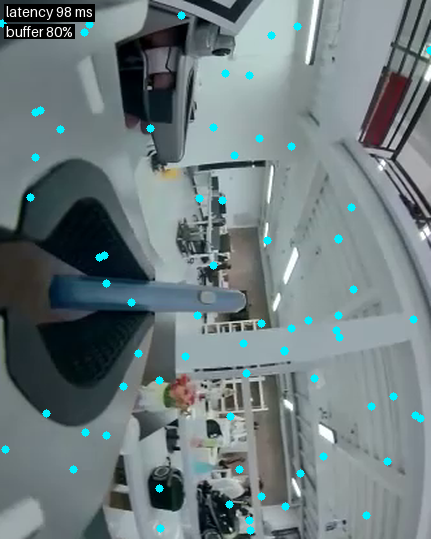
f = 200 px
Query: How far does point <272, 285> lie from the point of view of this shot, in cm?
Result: 477cm
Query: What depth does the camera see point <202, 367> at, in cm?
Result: 105cm
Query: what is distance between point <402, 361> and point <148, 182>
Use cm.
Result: 401cm
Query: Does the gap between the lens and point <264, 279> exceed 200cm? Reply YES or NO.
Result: YES
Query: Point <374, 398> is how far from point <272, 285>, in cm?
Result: 350cm
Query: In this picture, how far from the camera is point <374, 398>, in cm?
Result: 142cm
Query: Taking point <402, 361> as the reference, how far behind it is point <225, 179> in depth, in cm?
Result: 412cm
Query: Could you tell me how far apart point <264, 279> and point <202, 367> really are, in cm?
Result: 410cm
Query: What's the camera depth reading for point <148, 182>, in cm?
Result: 329cm
